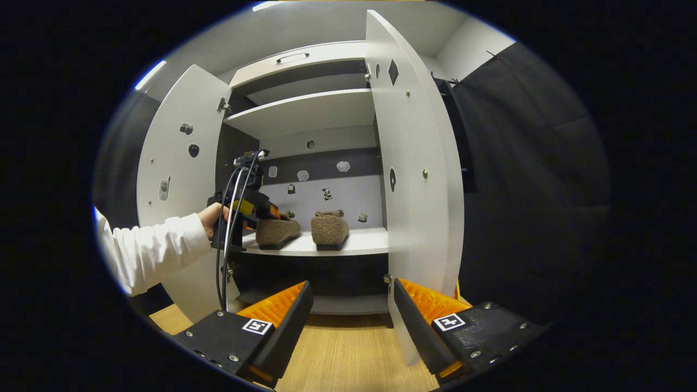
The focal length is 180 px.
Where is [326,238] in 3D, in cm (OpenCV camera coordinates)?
(-5.1, 9.3, 36.8)

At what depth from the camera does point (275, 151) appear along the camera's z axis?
667mm

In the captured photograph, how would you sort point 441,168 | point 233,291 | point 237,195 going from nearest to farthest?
1. point 441,168
2. point 237,195
3. point 233,291

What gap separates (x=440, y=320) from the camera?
0.213 ft

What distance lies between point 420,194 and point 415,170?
0.105 ft

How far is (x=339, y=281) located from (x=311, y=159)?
526 mm

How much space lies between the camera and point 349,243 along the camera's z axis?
17.09 inches

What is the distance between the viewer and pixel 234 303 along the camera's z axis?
0.360m

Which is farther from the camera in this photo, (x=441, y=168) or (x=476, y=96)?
(x=476, y=96)

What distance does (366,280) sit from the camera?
52.2 centimetres

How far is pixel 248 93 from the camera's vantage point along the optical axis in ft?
1.486

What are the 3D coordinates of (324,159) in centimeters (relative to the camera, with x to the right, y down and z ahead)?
(-10.1, -18.0, 65.9)

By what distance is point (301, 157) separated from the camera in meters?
0.663

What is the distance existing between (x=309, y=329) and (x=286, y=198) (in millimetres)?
559

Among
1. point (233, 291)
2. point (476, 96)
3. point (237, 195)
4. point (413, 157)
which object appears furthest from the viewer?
point (476, 96)

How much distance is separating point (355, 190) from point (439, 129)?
54.6cm

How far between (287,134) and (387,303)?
771 millimetres

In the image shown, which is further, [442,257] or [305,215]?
[305,215]

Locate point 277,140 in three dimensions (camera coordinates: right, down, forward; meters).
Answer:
(-0.310, -0.292, 0.664)

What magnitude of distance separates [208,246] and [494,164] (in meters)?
1.077

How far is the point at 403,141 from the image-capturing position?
20.7 cm

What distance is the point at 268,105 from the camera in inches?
16.00
